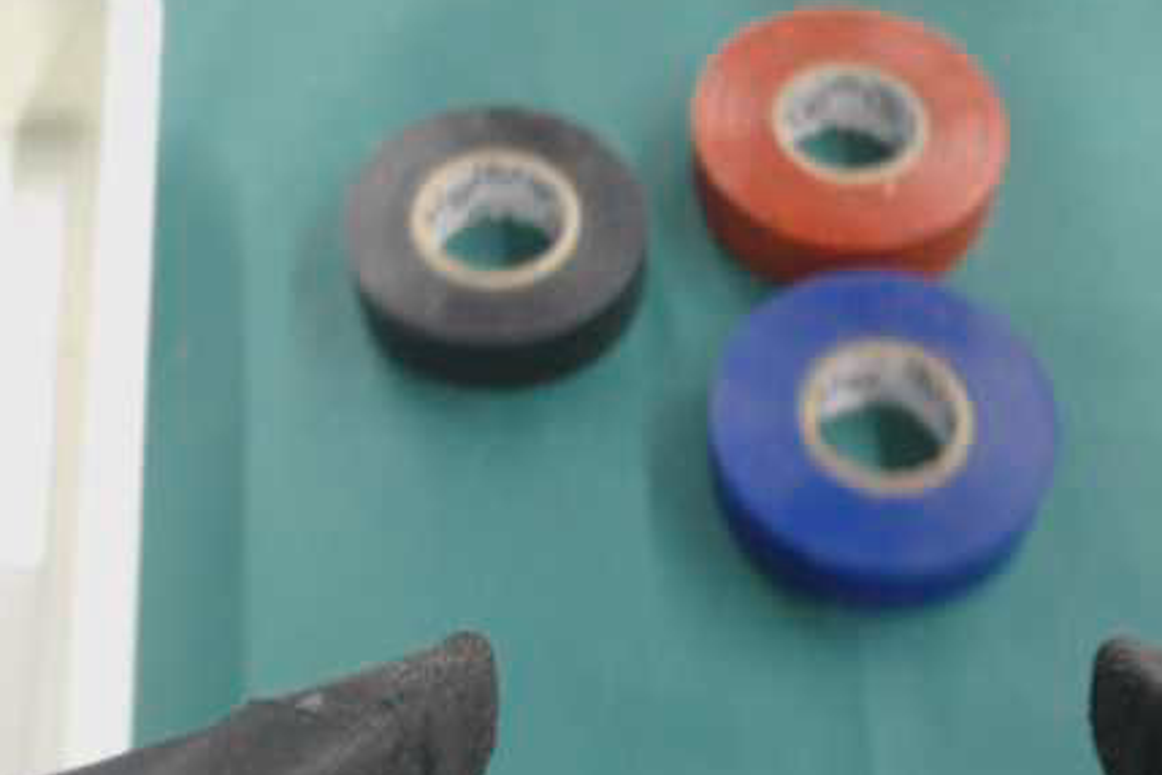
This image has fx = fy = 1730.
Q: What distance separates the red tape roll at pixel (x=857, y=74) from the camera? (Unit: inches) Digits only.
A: 16.3
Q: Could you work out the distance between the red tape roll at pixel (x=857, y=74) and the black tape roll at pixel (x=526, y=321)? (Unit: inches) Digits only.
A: 4.2
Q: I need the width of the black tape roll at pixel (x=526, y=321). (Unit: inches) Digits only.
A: 2.6
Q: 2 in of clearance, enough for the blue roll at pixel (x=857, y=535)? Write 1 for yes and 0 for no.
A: 0
